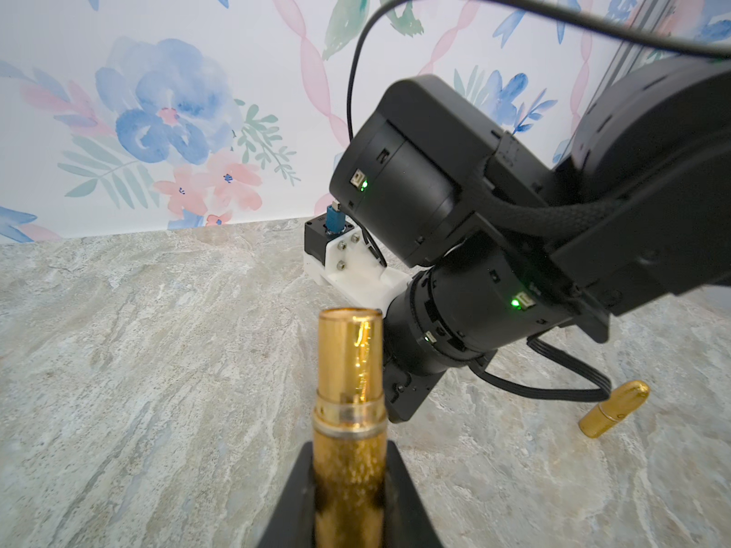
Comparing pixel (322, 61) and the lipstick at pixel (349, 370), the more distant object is pixel (322, 61).
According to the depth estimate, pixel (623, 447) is 29.9 centimeters from the camera.
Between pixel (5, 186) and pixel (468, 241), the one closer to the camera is pixel (468, 241).
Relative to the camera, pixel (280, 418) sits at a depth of 26.3 centimeters.
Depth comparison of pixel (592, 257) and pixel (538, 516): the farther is pixel (538, 516).
